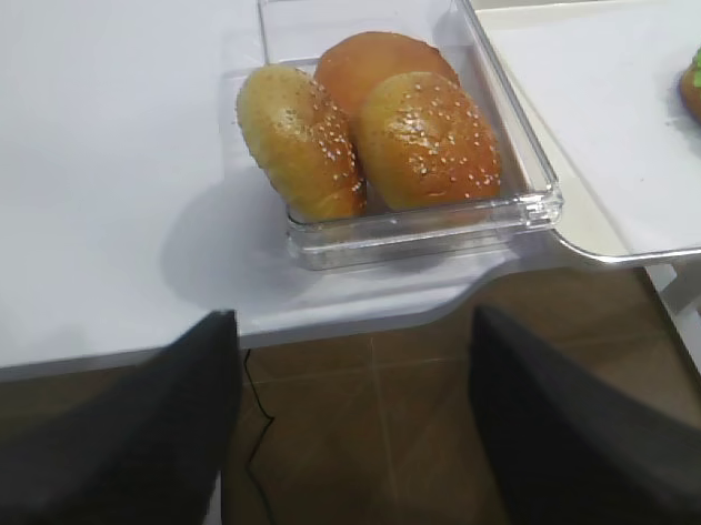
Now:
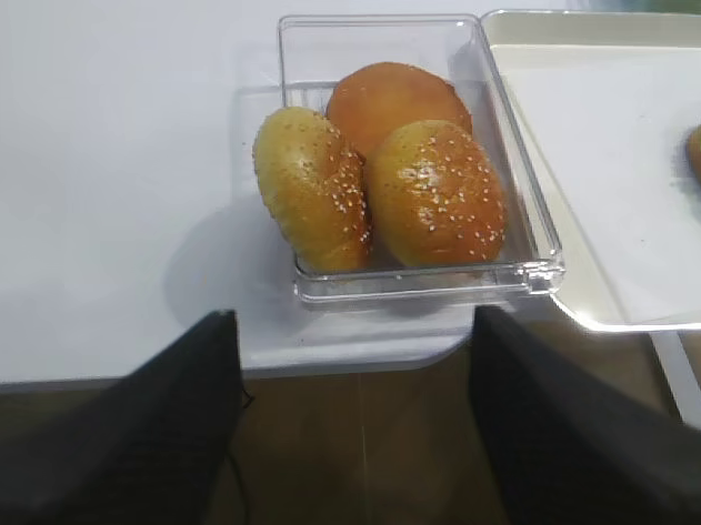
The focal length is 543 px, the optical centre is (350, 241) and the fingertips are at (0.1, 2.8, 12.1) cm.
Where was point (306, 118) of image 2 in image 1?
[287, 71]
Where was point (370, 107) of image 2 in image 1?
[355, 73]
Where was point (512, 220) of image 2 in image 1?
[507, 167]
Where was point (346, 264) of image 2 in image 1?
[339, 213]
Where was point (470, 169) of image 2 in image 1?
[458, 113]
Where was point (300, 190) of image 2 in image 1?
[285, 136]
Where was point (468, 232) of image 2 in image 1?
[461, 175]
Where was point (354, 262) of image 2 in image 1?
[348, 212]
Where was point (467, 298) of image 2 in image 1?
[467, 246]
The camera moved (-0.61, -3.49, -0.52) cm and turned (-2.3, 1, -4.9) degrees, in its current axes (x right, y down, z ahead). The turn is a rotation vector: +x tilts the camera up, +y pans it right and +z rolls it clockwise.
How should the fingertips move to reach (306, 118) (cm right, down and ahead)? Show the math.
Match in image 1: (287, 71)
Lens distortion: small
With the camera's turn undone = (287, 71) rotated by (2.3, -1, 4.9) degrees = (292, 41)
Shift in y = 41 - 118 = -77 px
Pixels from centre = 41 - 241 = -200 px
Depth = (focal length · move down - pixels from centre · move ahead) / shift = (543 · (-3.49) - (-200) · (-0.52)) / (-77) = (-1895.07 - 104) / (-77) = -1999.07 / (-77) = 26.0 cm
Right of the camera = (x - centre x) · depth / focal length = (306 - 350) · 26.0 / 543 = -2.1 cm
Down from the camera = (y - centre y) · depth / focal length = (118 - 241) · 26.0 / 543 = -5.9 cm
Offset = (right, down, depth) - fingertips = (-2.1, -5.9, 26.0) - (0.1, 2.8, 12.1) = (-2.2, -8.7, 13.9) cm
Between the fingers? no
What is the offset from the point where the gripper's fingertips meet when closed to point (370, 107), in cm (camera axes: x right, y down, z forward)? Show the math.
Match in image 1: (355, 73)
Lens distortion: small
With the camera's turn undone = (355, 73) rotated by (2.3, -1, 4.9) degrees = (361, 50)
Shift in y = 50 - 107 = -57 px
Pixels from centre = 50 - 241 = -191 px
Depth = (focal length · move down - pixels from centre · move ahead) / shift = (543 · (-3.49) - (-191) · (-0.52)) / (-57) = (-1895.07 - 99.32) / (-57) = -1994.39 / (-57) = 35.0 cm
Right of the camera = (x - centre x) · depth / focal length = (370 - 350) · 35.0 / 543 = 1.3 cm
Down from the camera = (y - centre y) · depth / focal length = (107 - 241) · 35.0 / 543 = -8.6 cm
Offset = (right, down, depth) - fingertips = (1.3, -8.6, 35.0) - (0.1, 2.8, 12.1) = (1.2, -11.4, 22.9) cm
Between the fingers? no
